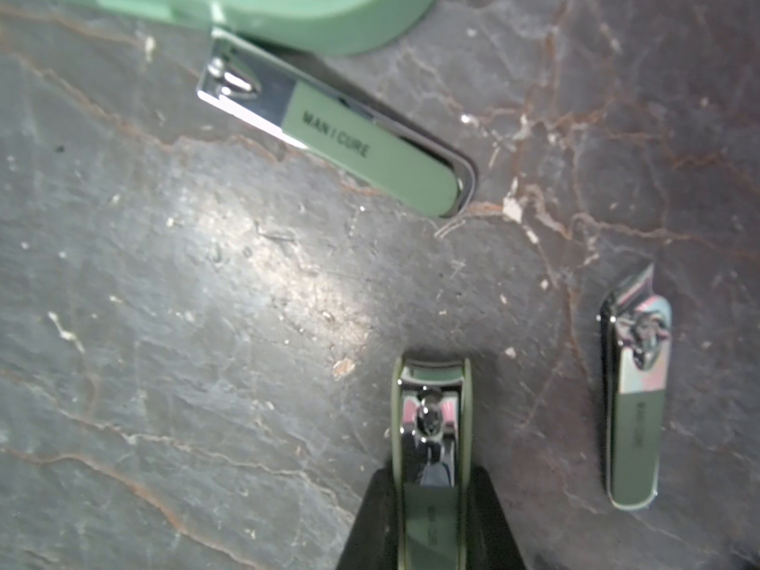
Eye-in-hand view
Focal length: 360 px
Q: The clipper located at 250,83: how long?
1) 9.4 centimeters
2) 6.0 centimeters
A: 2) 6.0 centimeters
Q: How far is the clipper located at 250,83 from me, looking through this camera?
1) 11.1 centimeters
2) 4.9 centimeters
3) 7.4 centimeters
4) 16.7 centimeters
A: 3) 7.4 centimeters
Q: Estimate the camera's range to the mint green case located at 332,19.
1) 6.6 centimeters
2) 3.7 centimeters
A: 1) 6.6 centimeters
